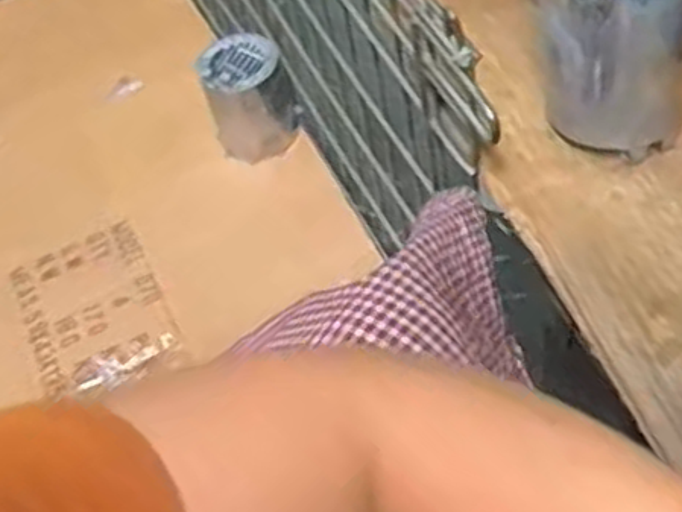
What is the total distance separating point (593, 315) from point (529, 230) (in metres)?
0.07

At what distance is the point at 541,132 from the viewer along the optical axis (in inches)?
23.74

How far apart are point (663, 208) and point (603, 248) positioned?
4.7 centimetres

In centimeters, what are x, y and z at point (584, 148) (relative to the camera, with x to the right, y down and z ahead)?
(15.2, -6.7, 59.3)

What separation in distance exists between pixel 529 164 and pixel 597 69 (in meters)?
0.08

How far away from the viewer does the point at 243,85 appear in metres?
1.03

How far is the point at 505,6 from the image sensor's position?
2.235 feet

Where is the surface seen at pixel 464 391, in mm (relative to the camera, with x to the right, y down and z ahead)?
(45, 48, 355)

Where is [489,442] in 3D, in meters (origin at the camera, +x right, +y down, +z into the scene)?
(0.053, 0.064, 0.343)

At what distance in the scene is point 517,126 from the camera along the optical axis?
60.2cm

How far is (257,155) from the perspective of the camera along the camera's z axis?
1.14m

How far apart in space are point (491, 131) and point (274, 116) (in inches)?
22.70

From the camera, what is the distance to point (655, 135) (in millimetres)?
568

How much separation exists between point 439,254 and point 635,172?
0.484 feet

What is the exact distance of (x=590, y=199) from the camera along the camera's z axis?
1.890 feet

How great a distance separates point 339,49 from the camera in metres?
0.83

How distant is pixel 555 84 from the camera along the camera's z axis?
57.2cm
